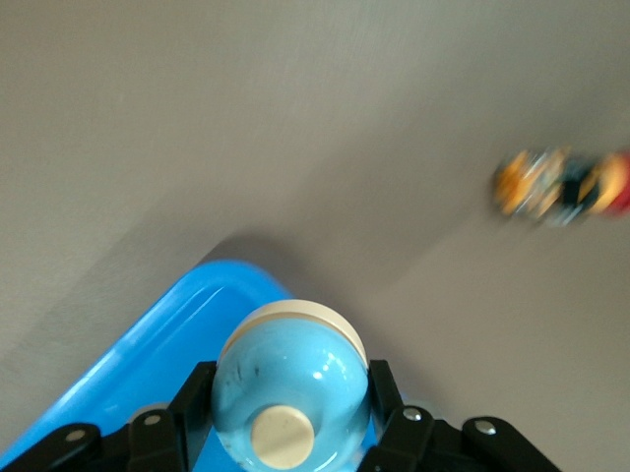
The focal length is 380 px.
distance from camera to the light blue bell at (291, 388)? No need to be exact.

about 12 centimeters

Order the point at (50, 280) and the point at (470, 416) by distance to the camera: which is closest?

the point at (50, 280)

The point at (516, 432) — depth? No need to be exact.

about 10 centimeters

distance camera the point at (528, 231)
No need to be exact.

about 27 centimeters

Tell me the distance from the viewpoint to the point at (33, 230). No need to be exact.

about 23 centimeters

How far from the light blue bell at (291, 388) is the point at (75, 382)? No need to be exact.

about 18 centimeters

what is distance of the point at (301, 219) to the camera
No need to be exact.

about 25 centimeters

